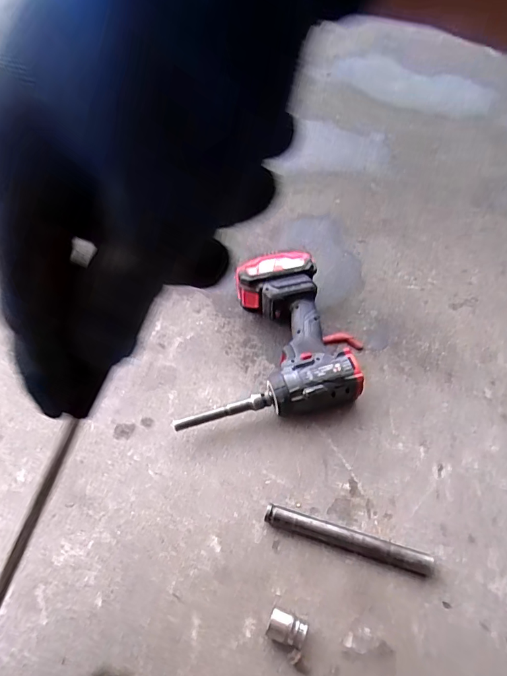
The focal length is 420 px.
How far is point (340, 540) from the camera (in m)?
0.480
